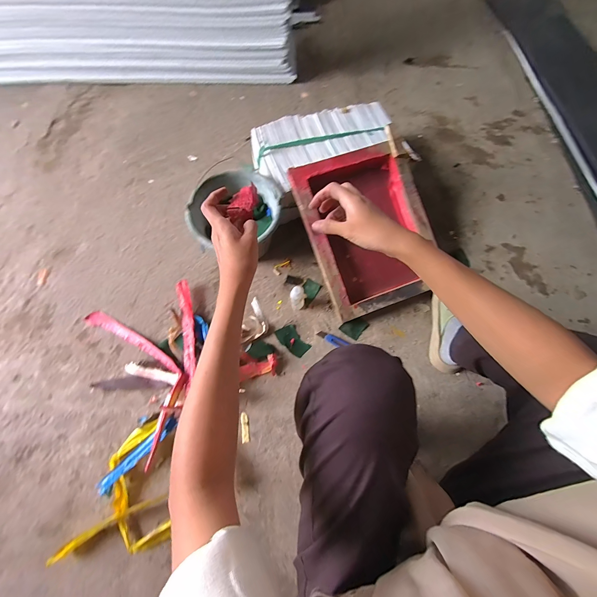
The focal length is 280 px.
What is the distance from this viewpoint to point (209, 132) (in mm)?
1069

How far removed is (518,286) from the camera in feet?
2.597

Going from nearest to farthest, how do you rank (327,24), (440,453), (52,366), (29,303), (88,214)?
1. (440,453)
2. (52,366)
3. (29,303)
4. (88,214)
5. (327,24)

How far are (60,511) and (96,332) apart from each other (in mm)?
397

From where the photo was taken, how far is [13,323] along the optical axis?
0.776 meters

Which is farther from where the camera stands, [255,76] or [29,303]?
[255,76]

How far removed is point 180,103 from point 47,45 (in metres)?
0.592

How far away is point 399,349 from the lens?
736 millimetres

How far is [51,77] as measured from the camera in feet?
3.996

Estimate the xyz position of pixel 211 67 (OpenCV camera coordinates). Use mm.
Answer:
(-354, -935, 1153)

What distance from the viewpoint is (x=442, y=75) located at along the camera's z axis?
44.13 inches

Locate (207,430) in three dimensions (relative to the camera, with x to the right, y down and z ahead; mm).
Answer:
(-86, 125, 270)

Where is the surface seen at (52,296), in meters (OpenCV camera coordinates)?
(-0.701, -0.005, 0.811)

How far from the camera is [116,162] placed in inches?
40.04

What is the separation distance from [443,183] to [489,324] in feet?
2.762

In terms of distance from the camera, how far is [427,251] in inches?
11.91

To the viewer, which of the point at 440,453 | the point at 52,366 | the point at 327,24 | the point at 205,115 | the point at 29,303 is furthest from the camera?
the point at 327,24

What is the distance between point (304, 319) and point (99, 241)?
2.227 feet

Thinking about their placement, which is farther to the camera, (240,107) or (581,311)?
(240,107)

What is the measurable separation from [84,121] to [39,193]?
353mm

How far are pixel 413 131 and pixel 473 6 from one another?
84.6 cm

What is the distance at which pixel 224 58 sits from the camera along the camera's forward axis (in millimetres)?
1123
